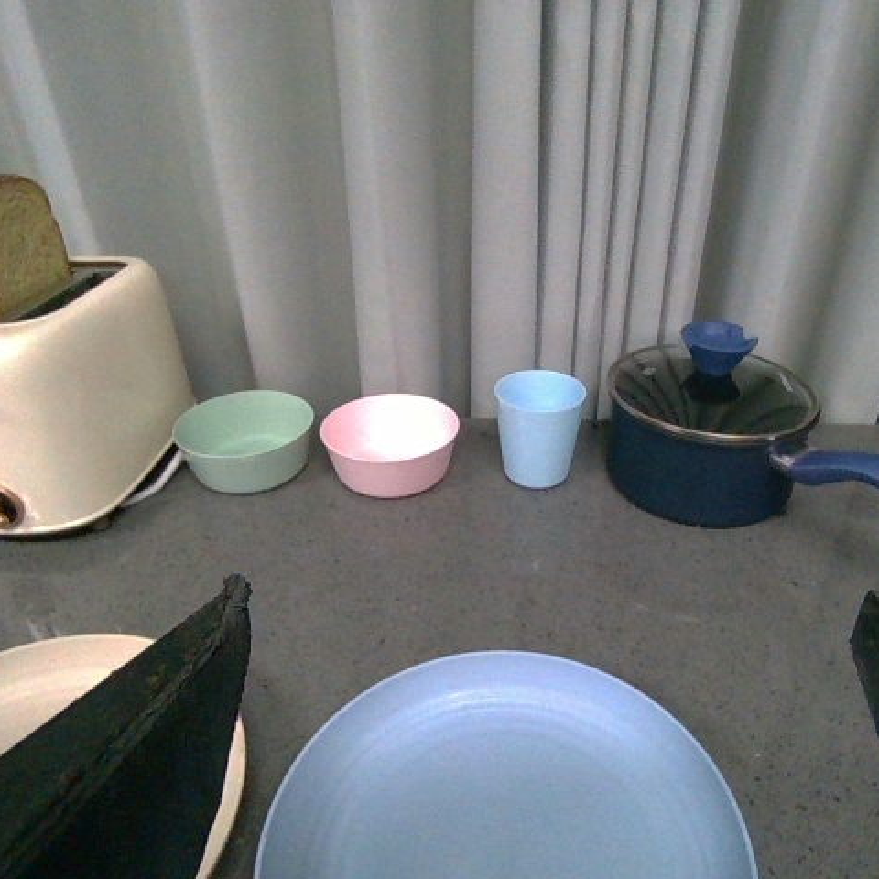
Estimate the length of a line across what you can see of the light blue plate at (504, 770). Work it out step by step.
Real size ~ 21.0 cm
Opposite edges: (292, 764), (715, 764)
Size in the image = 715 - 292 = 423 px
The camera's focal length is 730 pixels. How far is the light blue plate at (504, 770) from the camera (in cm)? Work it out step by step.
Distance = focal length * real size / size in the image = 730 * 21.0 / 423 = 36.2 cm
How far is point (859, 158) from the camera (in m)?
0.615
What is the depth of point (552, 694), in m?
0.418
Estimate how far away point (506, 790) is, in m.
0.377
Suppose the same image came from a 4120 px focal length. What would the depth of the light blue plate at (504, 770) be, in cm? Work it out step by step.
Distance = focal length * real size / size in the image = 4120 * 21.0 / 423 = 204.5 cm
